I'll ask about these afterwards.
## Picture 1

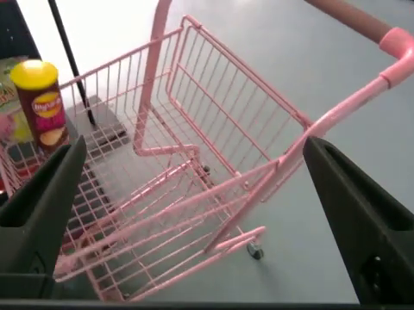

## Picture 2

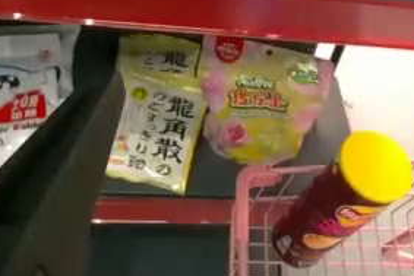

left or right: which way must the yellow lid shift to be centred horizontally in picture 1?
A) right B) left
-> A)
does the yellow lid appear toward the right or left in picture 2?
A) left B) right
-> B)
